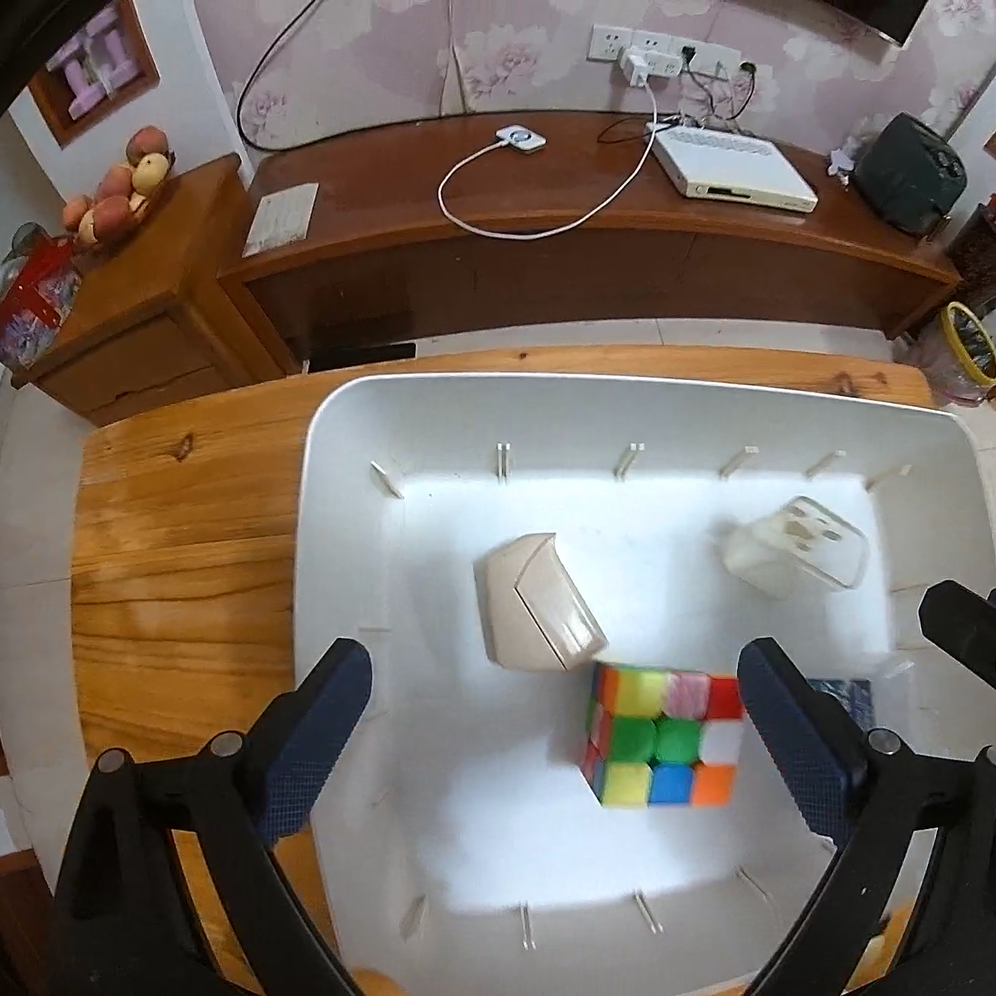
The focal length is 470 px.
Edge to edge, the beige case spans 4.1 cm.
Between the white bin near (457, 797) and the beige case near (542, 627), the distance is 9.4 cm.
